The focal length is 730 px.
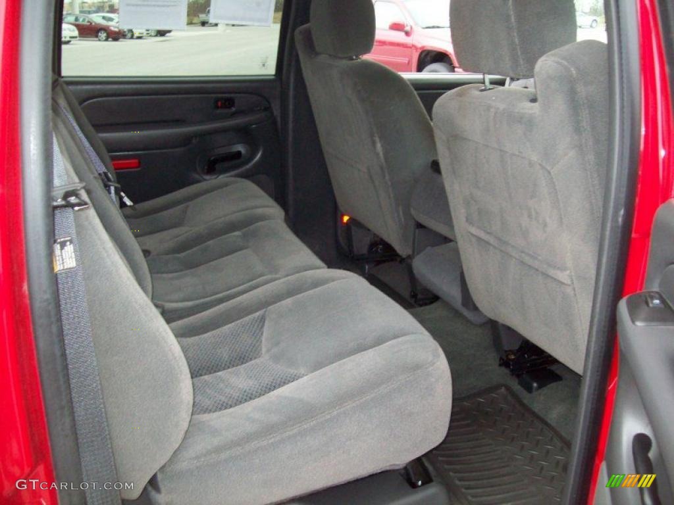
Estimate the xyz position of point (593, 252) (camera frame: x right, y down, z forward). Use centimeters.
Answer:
(43, 0, 122)

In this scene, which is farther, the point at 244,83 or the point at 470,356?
the point at 244,83

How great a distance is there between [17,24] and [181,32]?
1.50 metres

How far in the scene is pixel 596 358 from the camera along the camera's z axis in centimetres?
113

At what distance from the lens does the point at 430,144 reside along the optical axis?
2246 mm

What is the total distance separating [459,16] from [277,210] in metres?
0.85

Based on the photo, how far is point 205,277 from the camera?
68.5 inches

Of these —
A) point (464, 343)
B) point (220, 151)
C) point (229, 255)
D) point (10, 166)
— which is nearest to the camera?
point (10, 166)

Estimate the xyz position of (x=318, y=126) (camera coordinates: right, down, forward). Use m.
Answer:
(-0.06, -0.43, 2.47)

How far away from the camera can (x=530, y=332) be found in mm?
1543

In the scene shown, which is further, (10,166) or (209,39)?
(209,39)

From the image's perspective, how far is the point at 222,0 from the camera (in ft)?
7.64

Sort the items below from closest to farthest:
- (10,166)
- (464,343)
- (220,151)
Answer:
(10,166) < (464,343) < (220,151)

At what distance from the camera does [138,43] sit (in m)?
2.33

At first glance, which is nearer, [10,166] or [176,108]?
[10,166]

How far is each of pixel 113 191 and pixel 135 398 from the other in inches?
33.4

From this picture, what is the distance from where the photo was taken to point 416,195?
7.21 ft

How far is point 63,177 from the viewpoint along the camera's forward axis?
98 centimetres

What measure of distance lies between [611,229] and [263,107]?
1.80m

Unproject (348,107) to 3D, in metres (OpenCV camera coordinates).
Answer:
(0.03, -0.42, 2.13)

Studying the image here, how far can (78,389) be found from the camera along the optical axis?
1005 millimetres

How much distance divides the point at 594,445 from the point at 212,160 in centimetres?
179

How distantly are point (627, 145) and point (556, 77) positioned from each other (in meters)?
0.18
